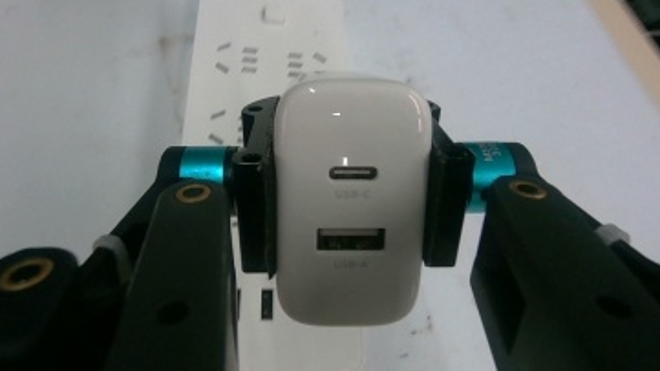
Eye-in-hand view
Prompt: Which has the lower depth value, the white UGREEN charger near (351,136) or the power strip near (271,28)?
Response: The white UGREEN charger.

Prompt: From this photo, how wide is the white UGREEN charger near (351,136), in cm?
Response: Probably around 3.3 centimeters.

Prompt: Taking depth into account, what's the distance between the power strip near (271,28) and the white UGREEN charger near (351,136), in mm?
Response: Just about 159 millimeters.

